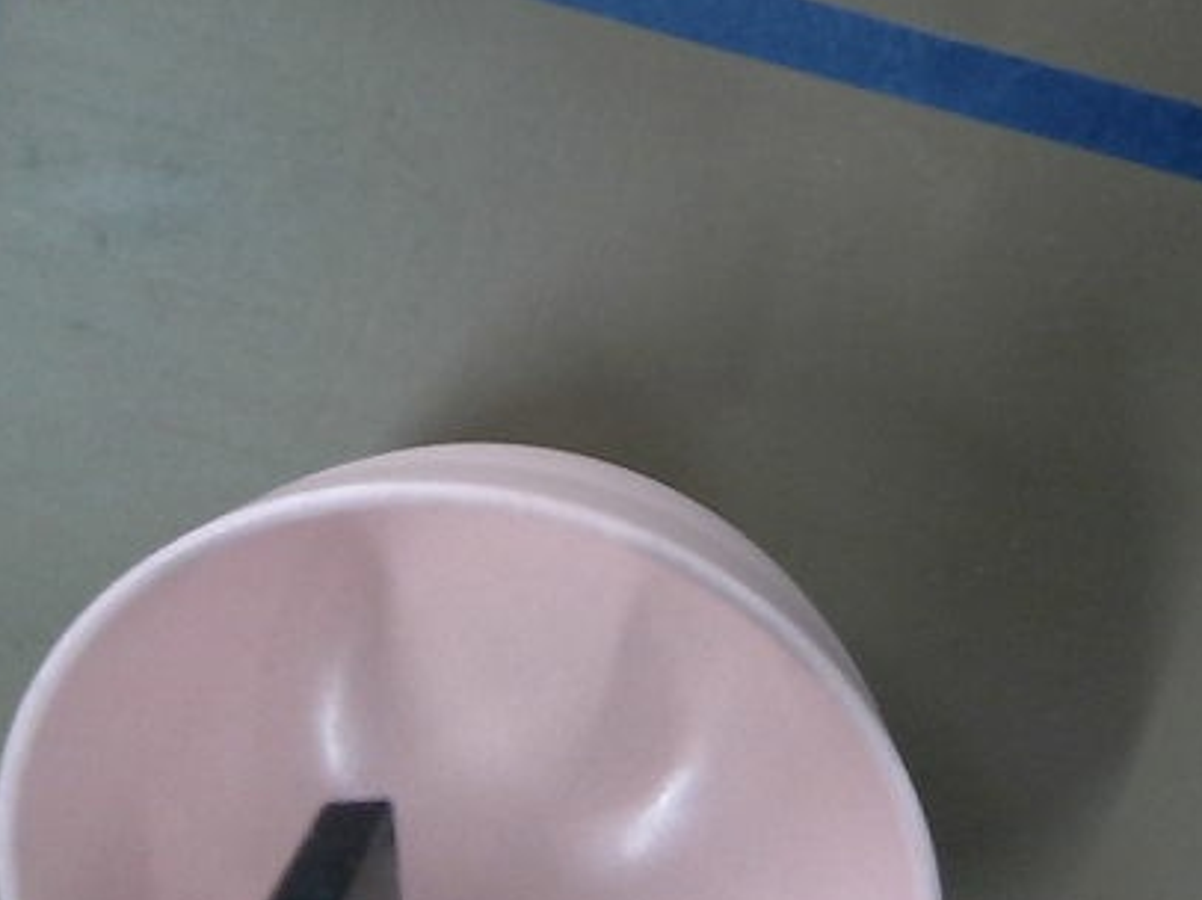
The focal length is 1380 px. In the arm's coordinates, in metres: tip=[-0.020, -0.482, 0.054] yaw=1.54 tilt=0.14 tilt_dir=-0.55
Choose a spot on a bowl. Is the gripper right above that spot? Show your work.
Bowl: at (495, 800)
Spot straight below the gripper: (807, 714)
Error right in the image ≈ -0.051 m
Error up in the image ≈ -0.033 m
Image right, in the arm's axes = (cos(yaw), sin(yaw)) = (cos(1.54), sin(1.54)) = (0.031, 1.000)
Image up, in the arm's axes = (-sin(yaw), cos(yaw)) = (-1.000, 0.031)
Move = error right × image right + error up × image up = -0.051 × (0.031, 1.000) + (-0.033) × (-1.000, 0.031) = (0.031, -0.052) m
Target = tip + move = (-0.020, -0.482) + (0.031, -0.052) = (0.011, -0.534) m
Length of the move = √(0.031² + (-0.052)²) = 0.061 m
Lined up (within 0.02 m)? 0.061 ≥ 0.02, so no
